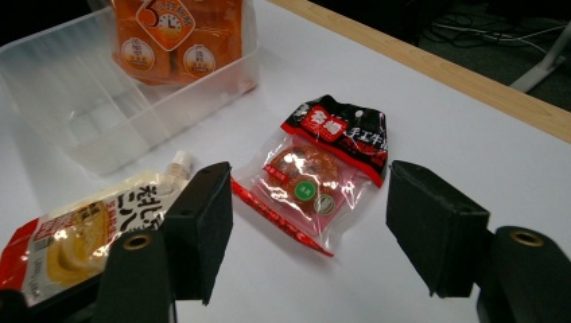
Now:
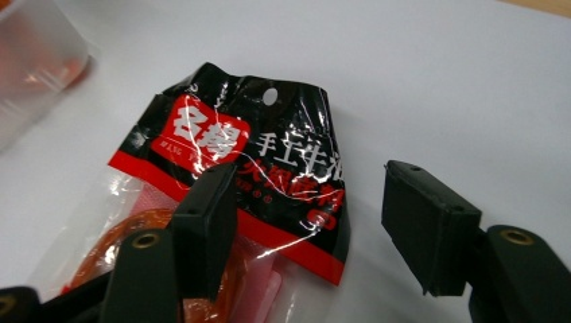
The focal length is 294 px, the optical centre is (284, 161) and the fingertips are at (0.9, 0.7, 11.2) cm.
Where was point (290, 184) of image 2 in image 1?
[364, 148]
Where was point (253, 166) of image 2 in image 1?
[348, 139]
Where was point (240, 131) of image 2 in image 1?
[342, 125]
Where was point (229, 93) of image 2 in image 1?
[338, 109]
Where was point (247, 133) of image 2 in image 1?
[345, 126]
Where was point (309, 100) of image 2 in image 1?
[377, 117]
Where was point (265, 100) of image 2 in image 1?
[356, 114]
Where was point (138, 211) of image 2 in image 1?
[297, 145]
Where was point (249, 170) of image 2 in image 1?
[346, 140]
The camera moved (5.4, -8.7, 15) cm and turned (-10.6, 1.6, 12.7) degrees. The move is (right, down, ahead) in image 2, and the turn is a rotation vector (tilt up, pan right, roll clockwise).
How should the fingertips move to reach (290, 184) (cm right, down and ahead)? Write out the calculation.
In image 1: (364, 148)
Lens distortion: small
Corrected for the turn = (364, 148) rotated by (10.6, -1.6, -12.7) degrees = (347, 76)
Parallax in y = 76 - 184 = -108 px
Pixels from centre = 76 - 161 = -85 px
Depth = (focal length * move down - pixels from centre * move ahead) / parallax = (294 * (-8.7) - (-85) * 15) / (-108) = (-2557.8 - (-1275)) / (-108) = -1282.8 / (-108) = 11.9 cm
Right of the camera = (x - centre x) * depth / focal length = (290 - 284) * 11.9 / 294 = 0.2 cm
Down from the camera = (y - centre y) * depth / focal length = (184 - 161) * 11.9 / 294 = 0.9 cm
From the fingertips = (right, down, depth) - fingertips = (0.2, 0.9, 11.9) - (0.9, 0.7, 11.2) = (-0.7, 0.2, 0.7) cm
Between the fingers? maybe
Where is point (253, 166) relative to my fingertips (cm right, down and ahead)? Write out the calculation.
In image 1: (348, 139)
Lens distortion: small
Corrected for the turn = (348, 139) rotated by (10.6, -1.6, -12.7) degrees = (329, 70)
Parallax in y = 70 - 166 = -96 px
Pixels from centre = 70 - 161 = -91 px
Depth = (focal length * move down - pixels from centre * move ahead) / parallax = (294 * (-8.7) - (-91) * 15) / (-96) = (-2557.8 - (-1365)) / (-96) = -1192.8 / (-96) = 12.4 cm
Right of the camera = (x - centre x) * depth / focal length = (253 - 284) * 12.4 / 294 = -1.3 cm
Down from the camera = (y - centre y) * depth / focal length = (166 - 161) * 12.4 / 294 = 0.2 cm
From the fingertips = (right, down, depth) - fingertips = (-1.3, 0.2, 12.4) - (0.9, 0.7, 11.2) = (-2.2, -0.5, 1.2) cm
Between the fingers? maybe
